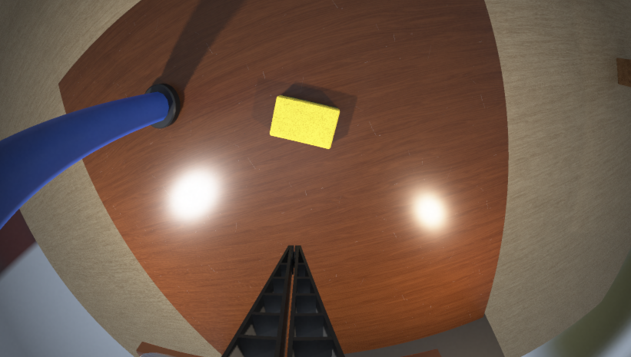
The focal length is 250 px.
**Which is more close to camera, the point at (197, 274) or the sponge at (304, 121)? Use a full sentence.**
Between the point at (197, 274) and the sponge at (304, 121), the one closer to the camera is the sponge at (304, 121).

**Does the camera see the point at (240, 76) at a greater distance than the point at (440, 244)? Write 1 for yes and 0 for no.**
0

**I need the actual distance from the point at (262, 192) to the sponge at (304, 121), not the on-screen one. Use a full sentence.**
The sponge at (304, 121) lies at a distance from the point at (262, 192) of about 6.7 inches.

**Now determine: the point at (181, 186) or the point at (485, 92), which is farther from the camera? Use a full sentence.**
Between the point at (181, 186) and the point at (485, 92), the greater distance from the camera belongs to the point at (181, 186).

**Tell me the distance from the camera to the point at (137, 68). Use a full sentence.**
The point at (137, 68) lies at roughly 15.1 inches from the camera.

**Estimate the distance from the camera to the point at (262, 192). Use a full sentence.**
The estimated depth of the point at (262, 192) from the camera is 18.8 inches.

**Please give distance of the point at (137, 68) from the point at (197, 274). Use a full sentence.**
The distance from the point at (137, 68) to the point at (197, 274) is 21.2 inches.

